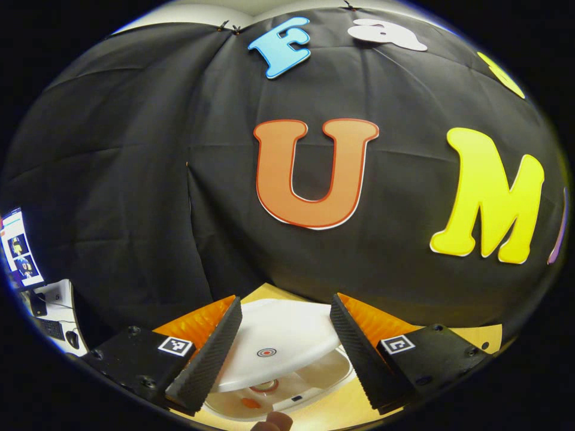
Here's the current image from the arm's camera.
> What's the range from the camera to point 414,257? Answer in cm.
25.7 cm
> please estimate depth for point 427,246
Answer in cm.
24.3 cm
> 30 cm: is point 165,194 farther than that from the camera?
yes
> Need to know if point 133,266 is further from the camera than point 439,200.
yes
